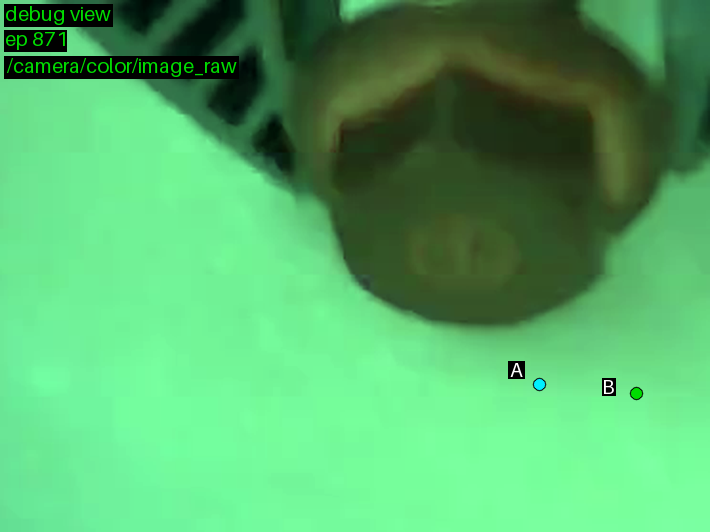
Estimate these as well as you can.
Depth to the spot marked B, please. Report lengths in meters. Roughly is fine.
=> 0.12
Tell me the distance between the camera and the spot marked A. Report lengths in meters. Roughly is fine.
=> 0.12
